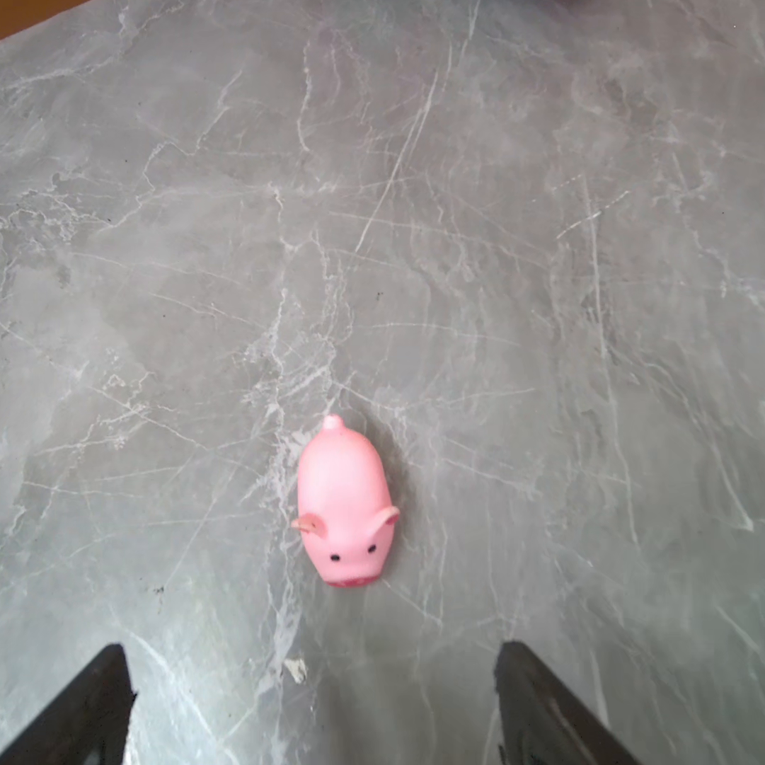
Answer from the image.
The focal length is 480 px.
A grasp on the pink pig near (345,521) requires a jaw opening of about 3.1 centimetres.
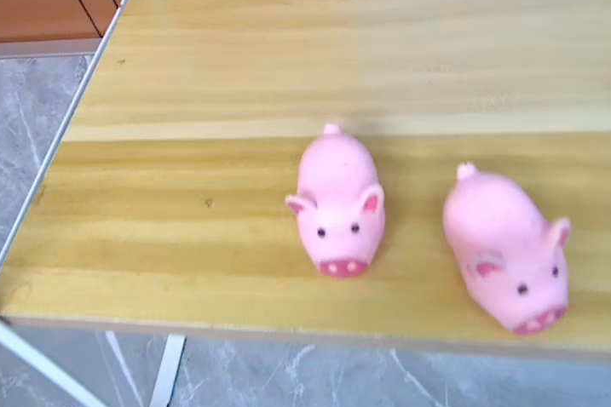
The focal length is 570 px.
A grasp on the small pink pig near (339,198) requires a jaw opening of about 3.0 centimetres.
